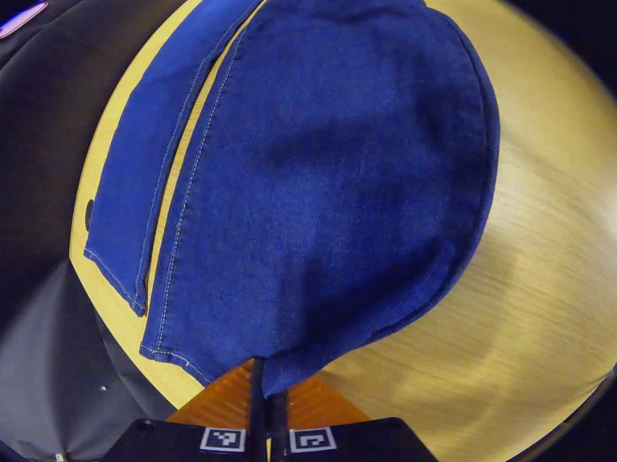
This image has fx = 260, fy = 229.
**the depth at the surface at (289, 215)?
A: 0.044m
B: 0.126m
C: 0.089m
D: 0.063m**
B

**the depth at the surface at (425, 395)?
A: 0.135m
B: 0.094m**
B

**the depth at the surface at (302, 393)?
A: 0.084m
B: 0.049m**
A

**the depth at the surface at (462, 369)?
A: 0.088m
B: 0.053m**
A

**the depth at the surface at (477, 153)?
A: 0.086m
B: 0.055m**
A

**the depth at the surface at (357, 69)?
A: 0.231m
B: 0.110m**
B

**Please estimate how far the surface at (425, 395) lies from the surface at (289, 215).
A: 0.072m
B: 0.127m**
B

